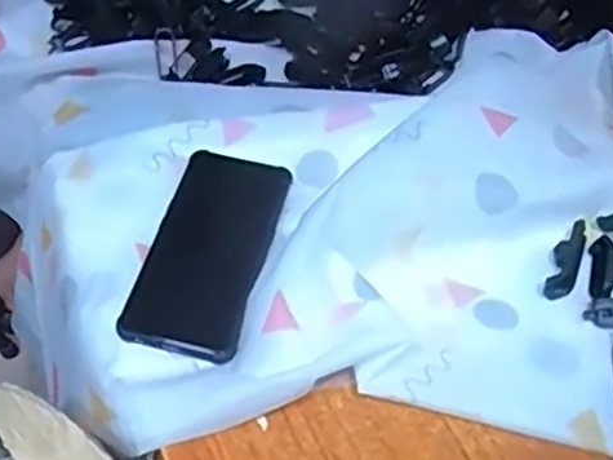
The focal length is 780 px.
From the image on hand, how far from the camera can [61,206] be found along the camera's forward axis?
0.555m

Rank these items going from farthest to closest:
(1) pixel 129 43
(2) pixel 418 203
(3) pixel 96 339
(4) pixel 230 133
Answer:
1. (1) pixel 129 43
2. (4) pixel 230 133
3. (2) pixel 418 203
4. (3) pixel 96 339

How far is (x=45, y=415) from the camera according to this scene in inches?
16.23

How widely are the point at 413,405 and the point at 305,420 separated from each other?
0.064 metres

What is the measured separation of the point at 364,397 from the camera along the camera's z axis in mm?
460

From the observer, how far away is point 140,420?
445 mm

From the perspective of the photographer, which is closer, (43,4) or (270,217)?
(270,217)

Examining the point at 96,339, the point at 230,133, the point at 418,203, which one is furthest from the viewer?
the point at 230,133

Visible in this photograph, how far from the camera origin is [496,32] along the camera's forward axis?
670mm

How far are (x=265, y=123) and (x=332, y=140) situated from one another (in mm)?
55

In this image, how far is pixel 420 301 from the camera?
0.511 m

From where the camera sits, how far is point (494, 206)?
0.530 m

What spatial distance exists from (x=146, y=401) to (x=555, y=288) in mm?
274

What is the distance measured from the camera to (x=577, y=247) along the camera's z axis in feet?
1.815

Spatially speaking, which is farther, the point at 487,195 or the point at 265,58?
the point at 265,58

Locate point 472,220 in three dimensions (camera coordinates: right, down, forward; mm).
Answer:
(112, -7, 533)

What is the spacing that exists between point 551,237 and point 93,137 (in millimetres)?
341

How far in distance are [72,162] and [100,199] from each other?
0.158ft

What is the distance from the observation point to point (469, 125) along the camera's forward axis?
544 millimetres

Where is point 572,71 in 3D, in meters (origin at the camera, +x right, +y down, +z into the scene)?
(0.212, -0.126, 0.637)

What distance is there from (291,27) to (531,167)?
0.271m

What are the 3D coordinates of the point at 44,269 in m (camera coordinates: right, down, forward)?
(-0.191, 0.029, 0.564)

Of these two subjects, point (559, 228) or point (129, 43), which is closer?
point (559, 228)
